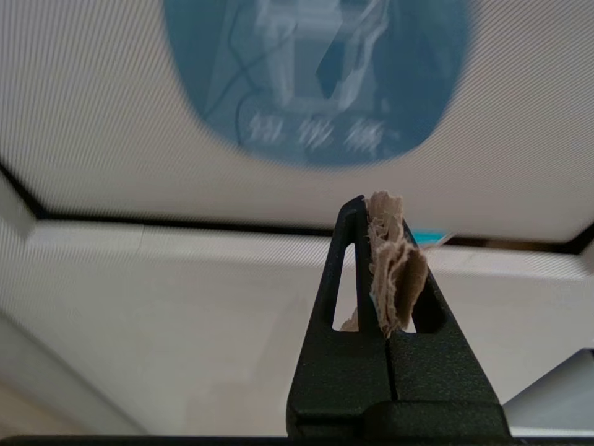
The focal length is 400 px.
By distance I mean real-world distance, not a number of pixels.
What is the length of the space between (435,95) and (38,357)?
298mm

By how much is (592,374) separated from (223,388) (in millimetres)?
412

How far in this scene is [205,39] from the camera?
126 mm

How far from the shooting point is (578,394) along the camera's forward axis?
0.489 m

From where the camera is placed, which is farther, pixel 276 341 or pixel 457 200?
pixel 276 341

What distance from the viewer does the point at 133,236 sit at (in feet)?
0.678

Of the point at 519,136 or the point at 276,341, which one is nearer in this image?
the point at 519,136

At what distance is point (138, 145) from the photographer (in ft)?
0.533

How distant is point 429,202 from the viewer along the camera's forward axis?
18.8 cm

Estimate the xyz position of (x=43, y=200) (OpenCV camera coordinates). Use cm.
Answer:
(-11.3, -1.0, 19.1)

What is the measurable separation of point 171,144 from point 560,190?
173 millimetres

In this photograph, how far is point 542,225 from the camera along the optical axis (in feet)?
0.655

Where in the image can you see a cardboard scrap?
(391, 266)

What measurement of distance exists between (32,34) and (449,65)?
0.424 ft

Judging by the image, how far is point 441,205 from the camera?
0.191m

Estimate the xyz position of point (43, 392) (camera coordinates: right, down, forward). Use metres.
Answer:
(-0.200, 0.135, 0.336)

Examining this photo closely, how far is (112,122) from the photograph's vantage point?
6.05 inches

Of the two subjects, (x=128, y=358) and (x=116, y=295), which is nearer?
(x=116, y=295)
